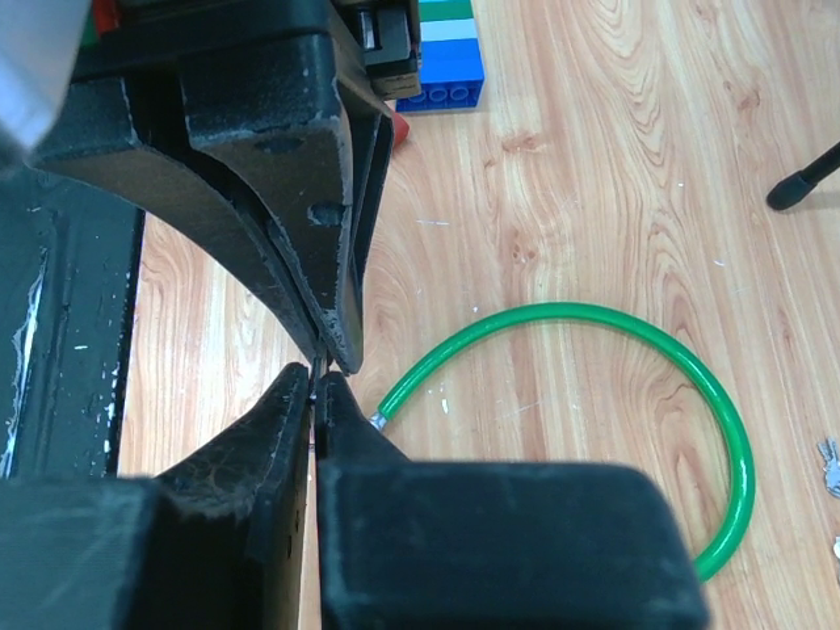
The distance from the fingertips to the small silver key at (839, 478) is 15 inches.
